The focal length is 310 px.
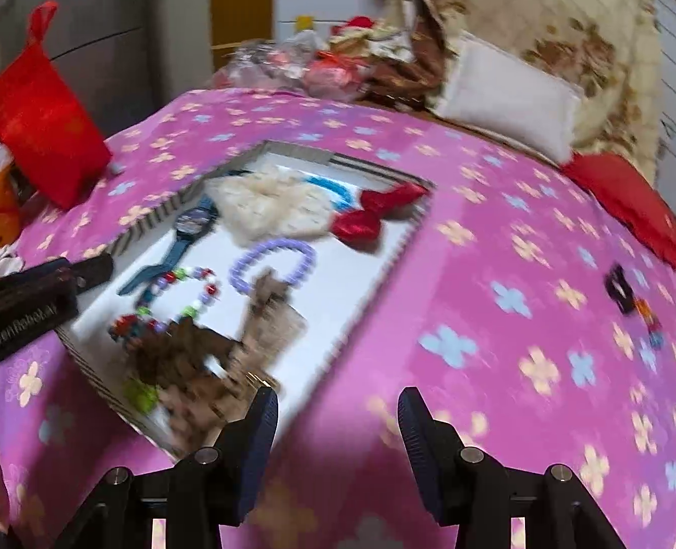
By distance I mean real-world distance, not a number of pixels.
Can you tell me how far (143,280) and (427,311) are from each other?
0.772 ft

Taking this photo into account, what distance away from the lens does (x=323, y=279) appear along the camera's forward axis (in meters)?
0.254

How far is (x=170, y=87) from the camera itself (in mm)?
1293

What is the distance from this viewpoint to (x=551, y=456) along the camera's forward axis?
0.514ft

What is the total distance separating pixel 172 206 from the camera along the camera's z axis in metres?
0.285

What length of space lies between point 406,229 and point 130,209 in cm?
33.4

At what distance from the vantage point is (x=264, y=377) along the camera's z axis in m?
0.181

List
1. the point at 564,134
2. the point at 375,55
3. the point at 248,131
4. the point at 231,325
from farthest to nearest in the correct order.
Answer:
1. the point at 375,55
2. the point at 564,134
3. the point at 248,131
4. the point at 231,325

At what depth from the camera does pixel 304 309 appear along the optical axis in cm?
23.2

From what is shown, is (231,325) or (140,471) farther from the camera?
(231,325)

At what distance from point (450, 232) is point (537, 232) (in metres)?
0.142

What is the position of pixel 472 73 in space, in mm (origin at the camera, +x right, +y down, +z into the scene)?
(392, -612, 724)

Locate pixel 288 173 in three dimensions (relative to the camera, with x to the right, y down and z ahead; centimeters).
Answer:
(-5.2, -11.0, 32.4)

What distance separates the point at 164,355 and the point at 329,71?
86.7 cm

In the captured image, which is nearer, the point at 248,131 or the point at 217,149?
the point at 217,149

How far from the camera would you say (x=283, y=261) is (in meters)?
0.266

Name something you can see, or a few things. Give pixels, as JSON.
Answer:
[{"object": "small dark clip", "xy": [622, 286]}]

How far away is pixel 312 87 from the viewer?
29.97 inches
